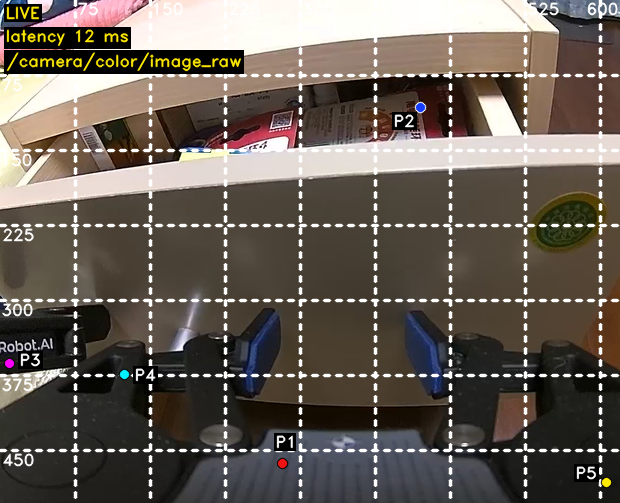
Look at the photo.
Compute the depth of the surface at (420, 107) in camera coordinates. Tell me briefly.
It's about 25.1 cm away.

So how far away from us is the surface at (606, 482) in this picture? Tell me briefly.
I'd estimate 3.9 cm.

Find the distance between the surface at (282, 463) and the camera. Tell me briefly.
Its depth is about 5.5 cm.

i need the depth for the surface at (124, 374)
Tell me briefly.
Roughly 7.9 cm.

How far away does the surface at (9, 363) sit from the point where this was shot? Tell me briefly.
Roughly 10.8 cm.

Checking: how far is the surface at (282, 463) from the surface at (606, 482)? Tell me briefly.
Straight line: 4.6 cm.

